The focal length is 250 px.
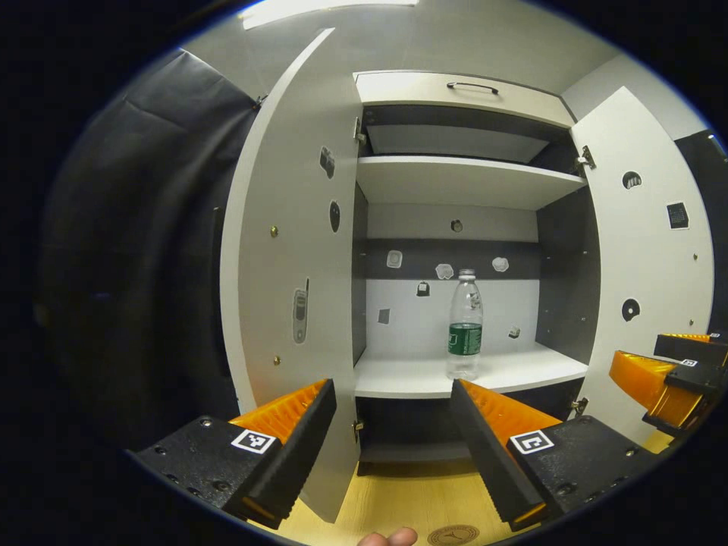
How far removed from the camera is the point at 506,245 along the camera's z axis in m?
0.57

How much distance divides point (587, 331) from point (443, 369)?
0.32 metres

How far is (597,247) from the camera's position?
0.992 ft

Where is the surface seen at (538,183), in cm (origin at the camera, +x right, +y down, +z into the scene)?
(35.8, -22.1, 38.0)

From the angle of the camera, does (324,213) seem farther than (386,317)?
No

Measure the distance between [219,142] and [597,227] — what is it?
3.201 feet

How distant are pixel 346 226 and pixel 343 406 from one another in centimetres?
28.5

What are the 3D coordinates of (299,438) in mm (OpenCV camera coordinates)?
(-32, 83, 82)

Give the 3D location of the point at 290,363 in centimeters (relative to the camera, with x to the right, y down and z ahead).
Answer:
(-5.6, 7.5, 16.2)

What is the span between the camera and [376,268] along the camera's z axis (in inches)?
24.58

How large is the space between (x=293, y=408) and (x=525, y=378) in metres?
0.42

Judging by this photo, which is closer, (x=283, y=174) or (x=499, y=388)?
(x=283, y=174)

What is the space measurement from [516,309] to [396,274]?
351 millimetres

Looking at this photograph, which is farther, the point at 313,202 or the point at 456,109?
the point at 456,109

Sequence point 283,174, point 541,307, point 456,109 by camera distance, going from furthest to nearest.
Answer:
point 541,307 → point 456,109 → point 283,174

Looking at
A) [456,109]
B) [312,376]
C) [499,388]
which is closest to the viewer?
[312,376]

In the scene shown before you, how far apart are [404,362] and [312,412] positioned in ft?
1.43

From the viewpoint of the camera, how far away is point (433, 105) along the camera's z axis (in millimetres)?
362

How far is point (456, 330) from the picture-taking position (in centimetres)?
38.0

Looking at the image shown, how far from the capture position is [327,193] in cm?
24.8

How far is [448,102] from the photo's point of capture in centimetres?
33.9

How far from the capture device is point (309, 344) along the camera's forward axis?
20.0cm

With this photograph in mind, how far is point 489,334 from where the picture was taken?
22.51 inches
